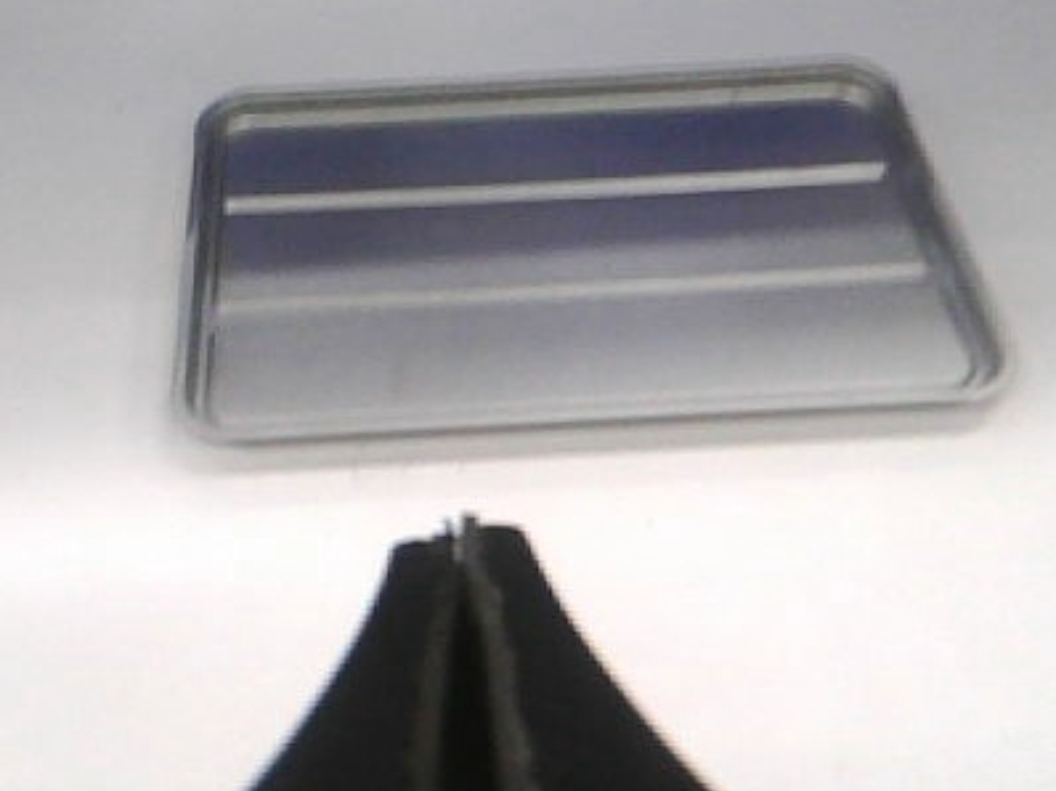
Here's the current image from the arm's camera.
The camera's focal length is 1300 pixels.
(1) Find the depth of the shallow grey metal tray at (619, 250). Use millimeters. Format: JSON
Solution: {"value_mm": 408}
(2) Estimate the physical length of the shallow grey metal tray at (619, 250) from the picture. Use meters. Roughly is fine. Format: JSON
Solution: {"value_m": 0.24}
